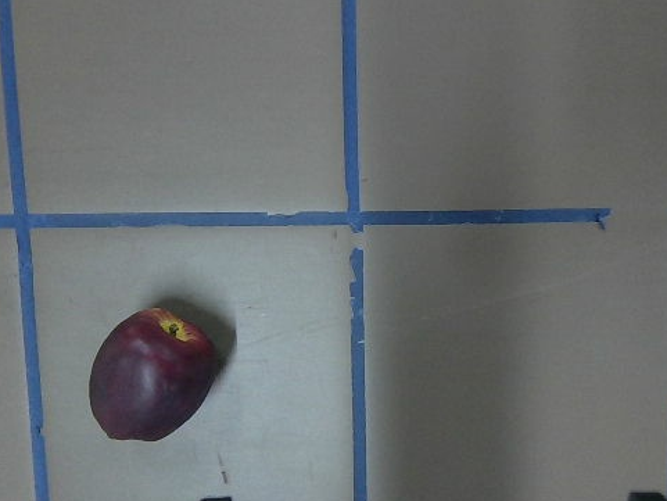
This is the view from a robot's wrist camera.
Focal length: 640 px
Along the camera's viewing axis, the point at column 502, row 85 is 44.9 cm out.
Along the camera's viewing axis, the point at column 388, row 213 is 46.2 cm out.
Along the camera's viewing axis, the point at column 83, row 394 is 48.7 cm out.
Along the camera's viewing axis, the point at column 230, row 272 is 47.3 cm out.
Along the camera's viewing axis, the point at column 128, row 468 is 48.9 cm out.
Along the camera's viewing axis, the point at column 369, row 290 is 46.7 cm out.
